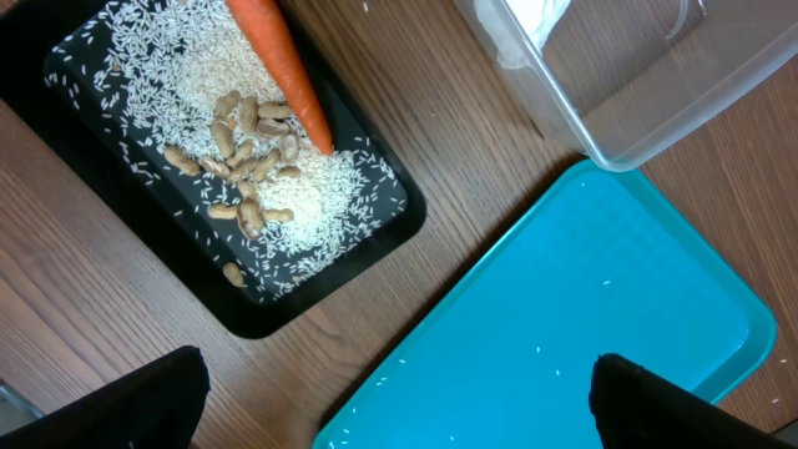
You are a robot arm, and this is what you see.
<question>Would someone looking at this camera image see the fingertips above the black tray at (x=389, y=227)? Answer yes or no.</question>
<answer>no</answer>
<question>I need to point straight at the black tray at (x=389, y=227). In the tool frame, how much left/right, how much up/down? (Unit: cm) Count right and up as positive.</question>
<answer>[-0.9, -8.2]</answer>
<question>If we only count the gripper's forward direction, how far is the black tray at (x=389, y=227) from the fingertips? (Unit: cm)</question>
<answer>24.0</answer>
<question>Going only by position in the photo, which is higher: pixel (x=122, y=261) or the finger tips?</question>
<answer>pixel (x=122, y=261)</answer>
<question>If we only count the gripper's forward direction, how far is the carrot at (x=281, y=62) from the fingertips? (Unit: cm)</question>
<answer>23.4</answer>
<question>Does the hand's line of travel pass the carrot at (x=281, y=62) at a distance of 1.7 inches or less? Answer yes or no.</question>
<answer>no</answer>
